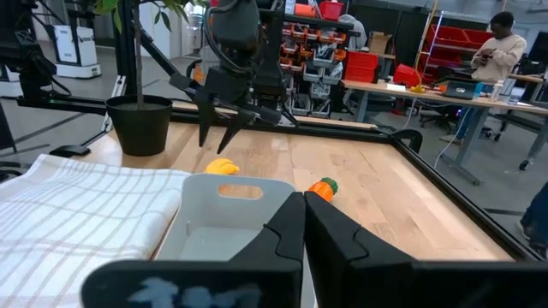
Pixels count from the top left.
What are the components, in cm, of the vector that starts at the fingertips and ends at the carrot? Use camera axes x forward, y left, z up.
Answer:
(33.4, -7.3, -3.4)
Express the banana's location in a fingertip-centered frame whose axes match the camera (x forward, y left, z up). Units: cm.
Answer:
(34.8, 9.9, -0.1)
